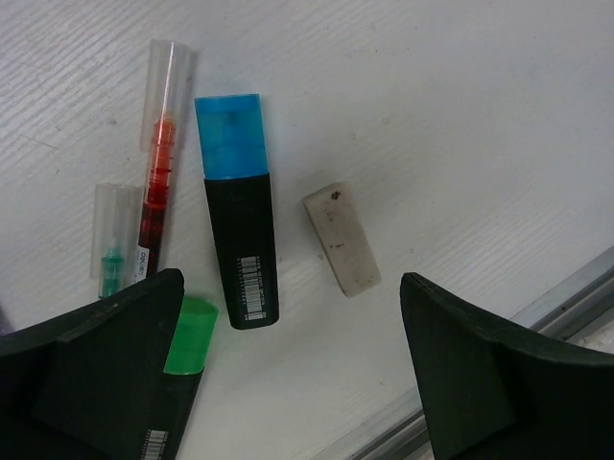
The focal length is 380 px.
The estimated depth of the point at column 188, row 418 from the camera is 7.4in.
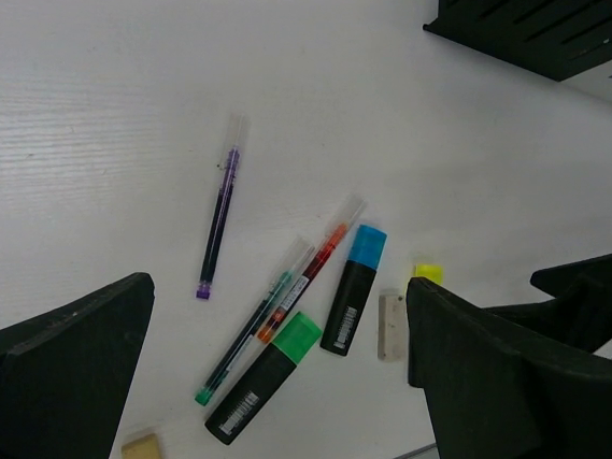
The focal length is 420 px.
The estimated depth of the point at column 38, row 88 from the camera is 10.6in.
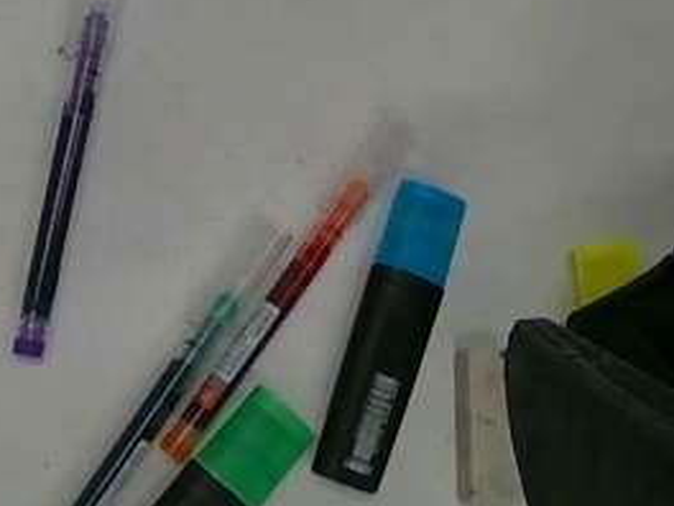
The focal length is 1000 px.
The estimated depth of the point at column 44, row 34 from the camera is 12.3in.
